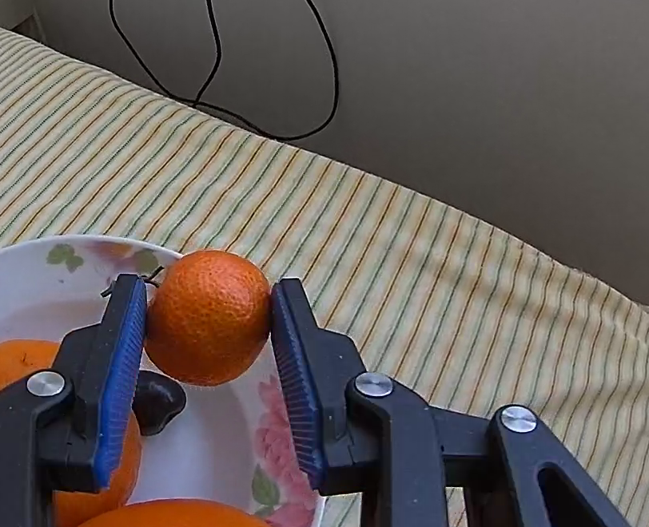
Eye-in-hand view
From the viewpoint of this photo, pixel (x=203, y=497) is 16.4 centimetres away.
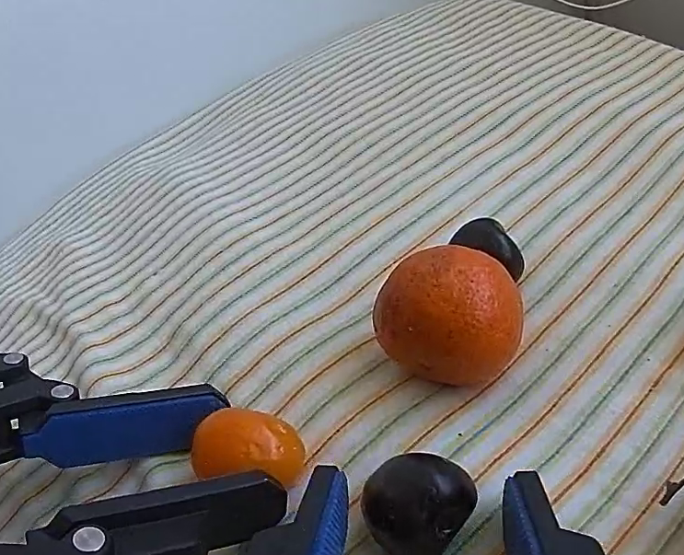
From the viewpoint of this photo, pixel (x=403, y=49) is 30.9 centimetres away.
